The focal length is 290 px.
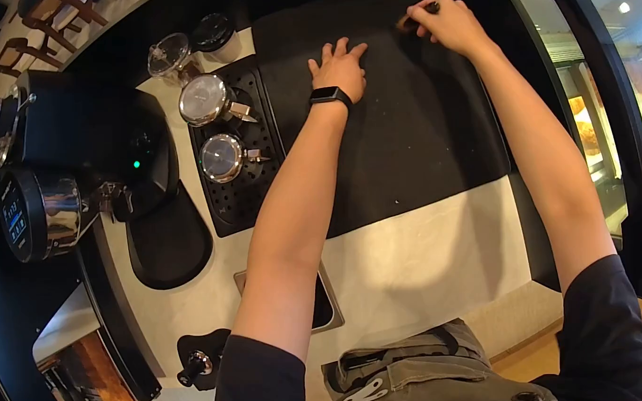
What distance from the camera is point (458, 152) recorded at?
1.594 ft

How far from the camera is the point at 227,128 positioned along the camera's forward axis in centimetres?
53.8

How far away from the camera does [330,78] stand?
419 millimetres

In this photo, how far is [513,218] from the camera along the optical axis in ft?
1.583

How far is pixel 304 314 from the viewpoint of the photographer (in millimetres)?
275

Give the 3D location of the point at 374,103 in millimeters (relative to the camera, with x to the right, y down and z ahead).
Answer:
(94, -176, 502)

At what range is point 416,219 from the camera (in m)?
0.504

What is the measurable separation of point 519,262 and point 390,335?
304 millimetres

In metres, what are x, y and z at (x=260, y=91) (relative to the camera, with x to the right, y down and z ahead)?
(-0.120, -0.204, 0.514)

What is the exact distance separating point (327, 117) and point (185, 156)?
0.324 metres

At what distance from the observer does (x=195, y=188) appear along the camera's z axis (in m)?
0.531

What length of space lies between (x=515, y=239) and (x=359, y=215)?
32.3 centimetres

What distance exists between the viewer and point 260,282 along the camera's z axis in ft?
0.898

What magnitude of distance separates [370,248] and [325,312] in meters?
0.148

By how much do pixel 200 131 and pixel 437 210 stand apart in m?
0.486

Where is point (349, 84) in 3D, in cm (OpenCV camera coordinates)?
(3.9, -17.3, 40.8)

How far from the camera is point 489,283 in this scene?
1.609 feet

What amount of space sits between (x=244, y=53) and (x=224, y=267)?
42.0 cm
